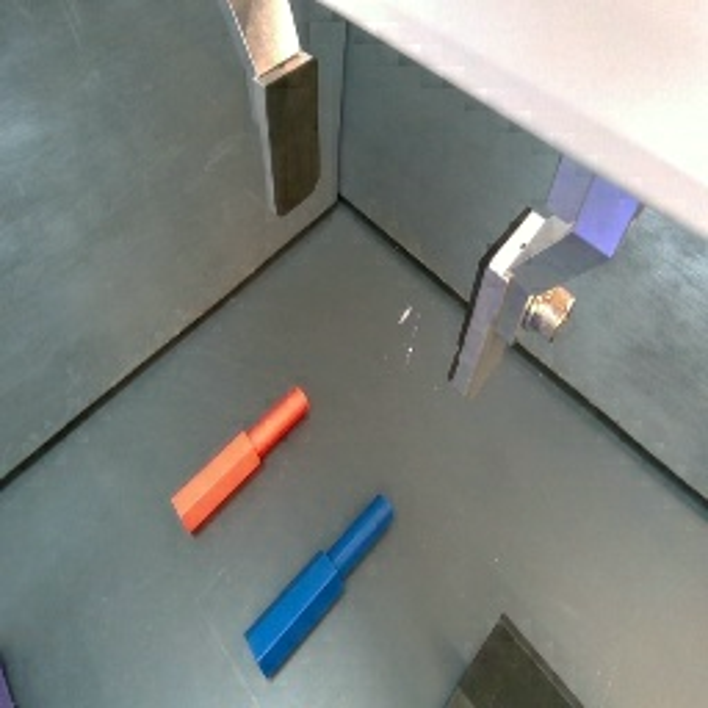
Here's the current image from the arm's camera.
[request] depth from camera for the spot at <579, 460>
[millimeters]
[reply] 297 millimeters
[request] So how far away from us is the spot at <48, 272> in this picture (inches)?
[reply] 11.9 inches
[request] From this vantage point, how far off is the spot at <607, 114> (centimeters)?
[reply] 6.2 centimeters
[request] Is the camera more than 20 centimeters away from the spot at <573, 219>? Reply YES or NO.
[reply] NO
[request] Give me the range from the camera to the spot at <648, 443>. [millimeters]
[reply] 290 millimeters
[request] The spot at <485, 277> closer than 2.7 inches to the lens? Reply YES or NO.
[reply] NO
